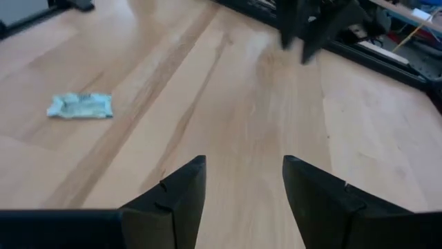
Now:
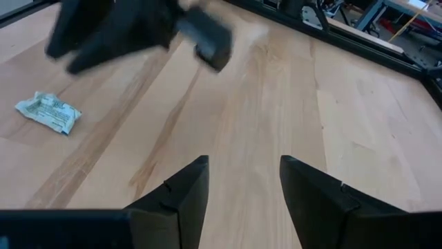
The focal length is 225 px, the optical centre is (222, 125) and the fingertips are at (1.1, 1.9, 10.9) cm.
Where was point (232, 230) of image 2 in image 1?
[240, 235]
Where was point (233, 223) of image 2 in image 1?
[240, 227]
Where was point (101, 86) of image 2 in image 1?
[115, 89]
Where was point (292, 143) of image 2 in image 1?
[298, 150]
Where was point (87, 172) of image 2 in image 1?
[100, 176]
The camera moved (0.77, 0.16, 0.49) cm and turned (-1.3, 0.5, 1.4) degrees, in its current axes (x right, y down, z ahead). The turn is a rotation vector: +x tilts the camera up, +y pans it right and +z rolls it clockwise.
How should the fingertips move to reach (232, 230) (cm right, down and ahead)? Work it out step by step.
Same point in image 1: (240, 235)
Lens distortion: small
Corrected for the turn = (240, 235) rotated by (1.3, -0.5, -1.4) degrees = (240, 228)
Parallax in x = 240 − 232 = 8 px, too small to triangulate
Depth by eye ≈ 19.0 cm
Right of the camera = (x − centre x) × depth / focal length = (232 − 222) × 19.0 / 225 = 0.8 cm
Down from the camera = (y − centre y) × depth / focal length = (230 − 125) × 19.0 / 225 = 8.9 cm
Offset = (right, down, depth) − fingertips = (0.8, 8.9, 19.0) − (1.1, 1.9, 10.9) = (-0.3, 7.0, 8.1) cm
Between the fingers? no
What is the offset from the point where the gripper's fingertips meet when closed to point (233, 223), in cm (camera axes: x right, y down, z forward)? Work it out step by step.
Same point in image 1: (240, 227)
Lens distortion: small
Corrected for the turn = (240, 227) rotated by (1.3, -0.5, -1.4) degrees = (240, 220)
Parallax in x = 240 − 233 = 7 px, too small to triangulate
Depth by eye ≈ 19.4 cm
Right of the camera = (x − centre x) × depth / focal length = (233 − 222) × 19.4 / 225 = 0.9 cm
Down from the camera = (y − centre y) × depth / focal length = (223 − 125) × 19.4 / 225 = 8.4 cm
Offset = (right, down, depth) − fingertips = (0.9, 8.4, 19.4) − (1.1, 1.9, 10.9) = (-0.2, 6.5, 8.5) cm
Between the fingers? no
